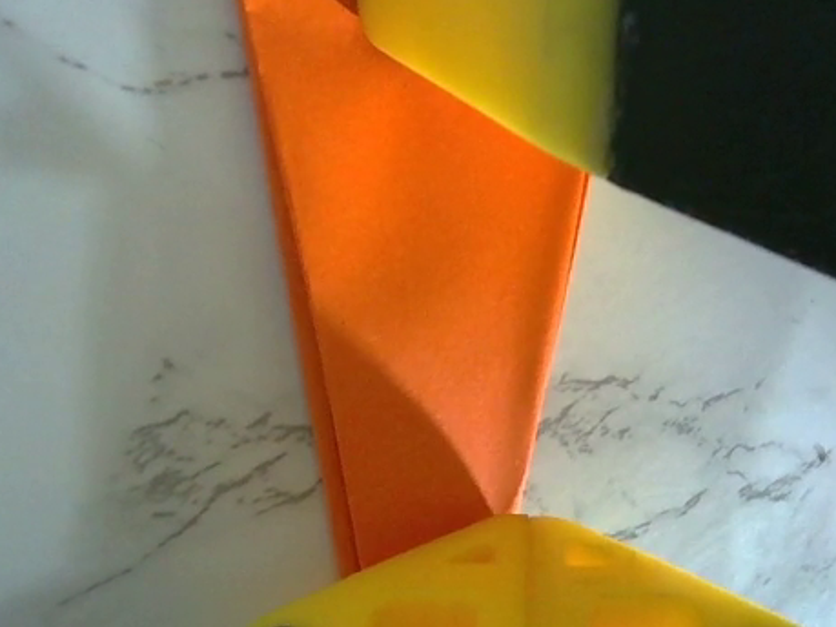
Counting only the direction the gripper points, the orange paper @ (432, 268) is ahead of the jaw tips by 5 mm.
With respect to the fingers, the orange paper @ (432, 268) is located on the left.
